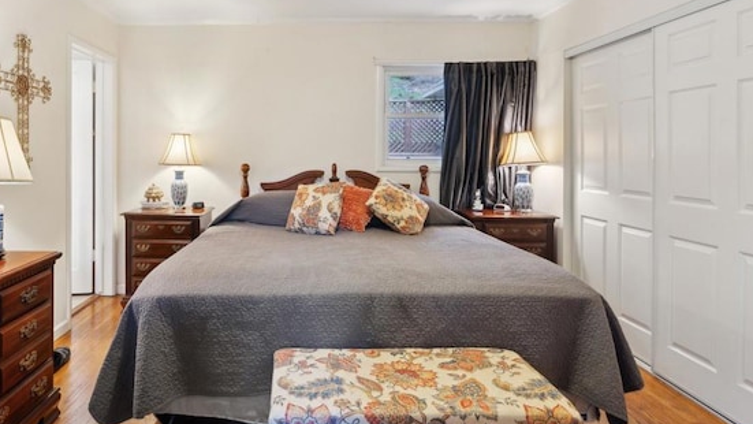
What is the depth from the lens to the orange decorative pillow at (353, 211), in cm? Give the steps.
Opposite edges: (355, 185), (355, 232)
Actual span parallel to the image plane ≈ 31.5 cm
Apparent span = 232 − 185 = 47 px
Focal length ≈ 440 px
Distance = focal length × actual span ÷ apparent span = 440 × 31.5 ÷ 47 = 294.9 cm
